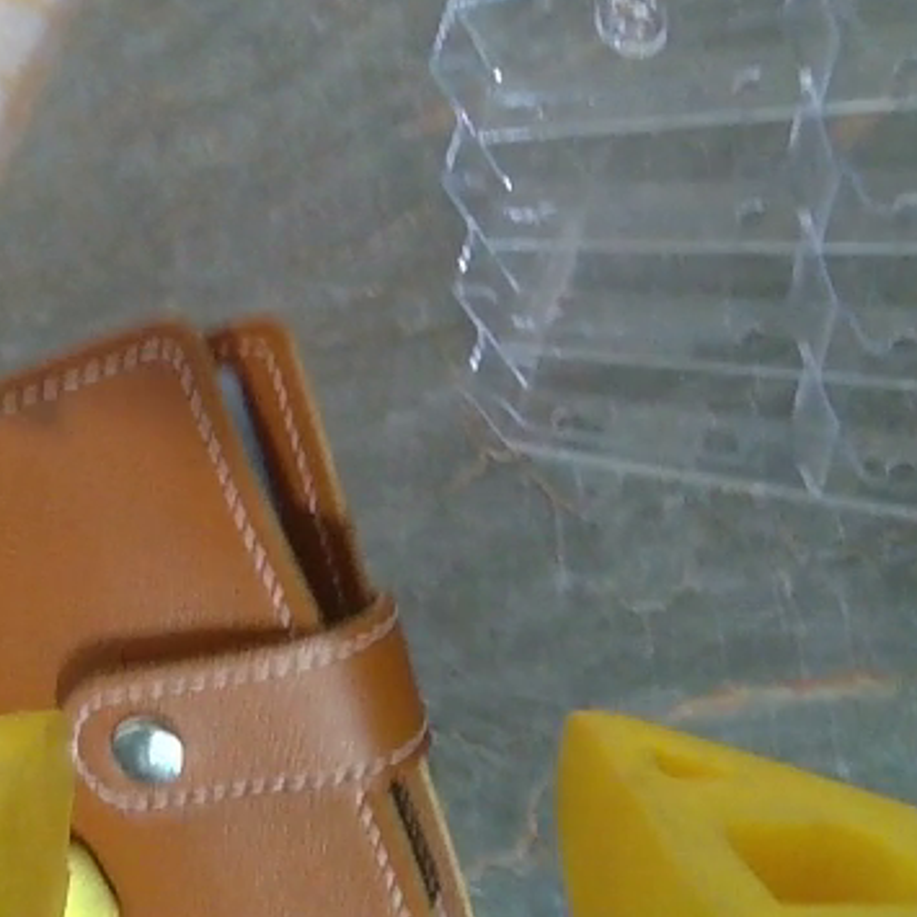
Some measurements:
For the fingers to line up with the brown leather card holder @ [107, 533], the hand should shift 2.7 centimetres left.
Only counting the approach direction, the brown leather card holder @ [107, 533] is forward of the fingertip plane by 4.1 centimetres.
